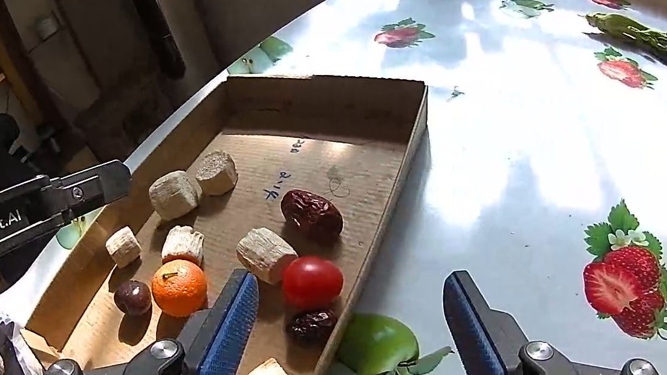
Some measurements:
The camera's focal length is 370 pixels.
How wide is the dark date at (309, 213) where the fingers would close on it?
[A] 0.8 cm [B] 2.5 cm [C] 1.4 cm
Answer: B
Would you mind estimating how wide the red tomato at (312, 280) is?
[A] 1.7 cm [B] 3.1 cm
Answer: B
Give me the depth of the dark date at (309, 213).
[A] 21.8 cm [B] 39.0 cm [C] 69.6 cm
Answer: A
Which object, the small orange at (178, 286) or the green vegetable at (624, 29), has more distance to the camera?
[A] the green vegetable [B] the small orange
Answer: A
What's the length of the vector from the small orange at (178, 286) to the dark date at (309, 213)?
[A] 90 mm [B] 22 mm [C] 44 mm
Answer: A
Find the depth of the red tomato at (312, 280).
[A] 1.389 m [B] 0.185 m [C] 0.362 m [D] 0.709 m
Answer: B
